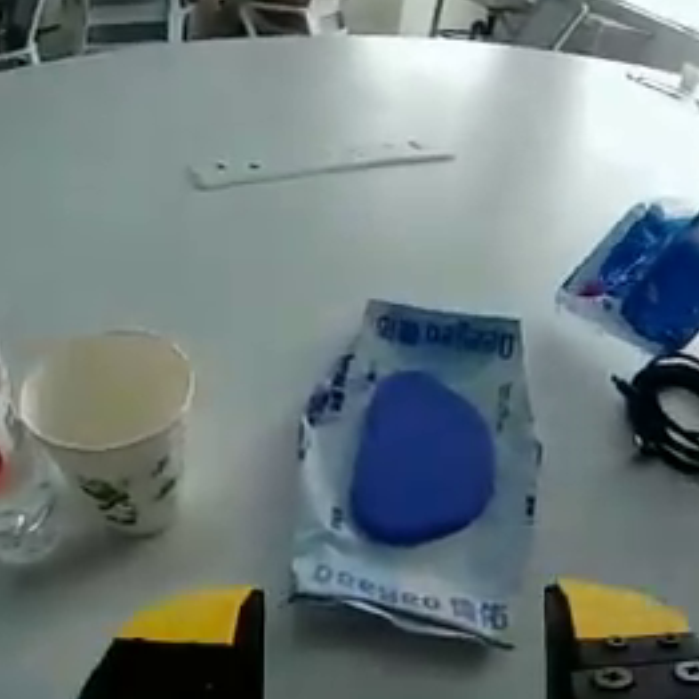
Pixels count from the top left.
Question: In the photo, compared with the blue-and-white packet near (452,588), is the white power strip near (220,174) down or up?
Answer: Up

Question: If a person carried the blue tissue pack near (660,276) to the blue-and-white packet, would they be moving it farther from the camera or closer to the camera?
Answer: Closer

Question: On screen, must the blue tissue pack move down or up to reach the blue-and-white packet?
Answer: Down

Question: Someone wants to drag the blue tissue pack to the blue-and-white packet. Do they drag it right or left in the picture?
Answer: Left

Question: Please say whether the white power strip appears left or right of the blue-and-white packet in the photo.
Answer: Left

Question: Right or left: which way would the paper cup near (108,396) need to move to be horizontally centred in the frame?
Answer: Right

